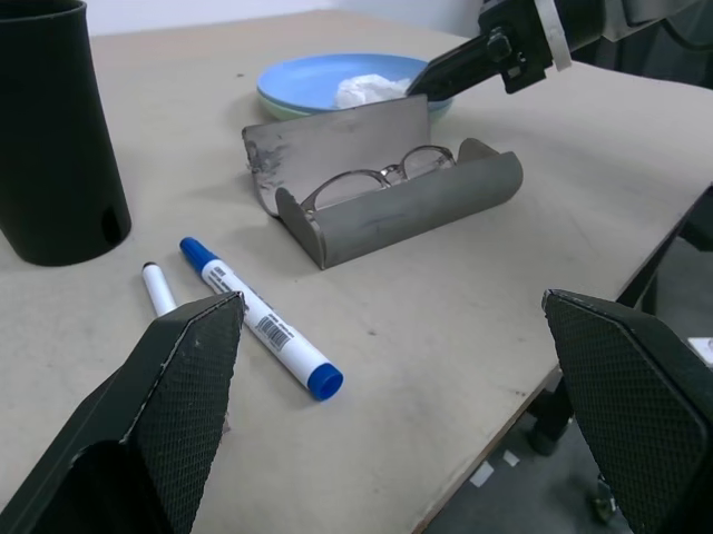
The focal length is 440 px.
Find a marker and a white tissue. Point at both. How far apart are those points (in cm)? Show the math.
Marker: pixel (298, 355), depth ≈ 17.5 cm
White tissue: pixel (370, 88), depth ≈ 36.7 cm
Gap in the image plane ≈ 18.9 cm
Depth gap = 36.7 − 17.5 = 19.2 cm
Distance = √(gap in the image plane² + depth gap²) = √(18.9² + 19.2²) = 26.9 cm
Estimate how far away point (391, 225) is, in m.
0.244
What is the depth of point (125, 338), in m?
0.195
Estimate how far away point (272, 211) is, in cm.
27.9
